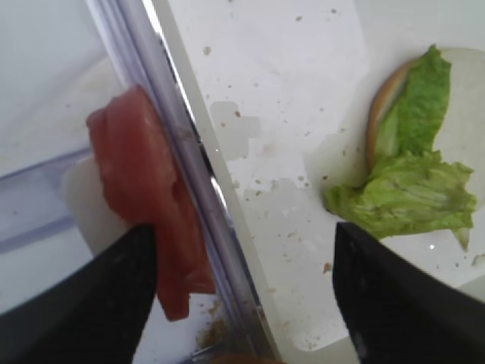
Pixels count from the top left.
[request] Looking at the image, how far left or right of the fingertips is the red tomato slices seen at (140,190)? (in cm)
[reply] Left by 3.4 cm.
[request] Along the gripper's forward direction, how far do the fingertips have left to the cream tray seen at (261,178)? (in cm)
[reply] 7.7 cm.
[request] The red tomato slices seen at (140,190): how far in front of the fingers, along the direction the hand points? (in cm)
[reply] 0.7 cm.
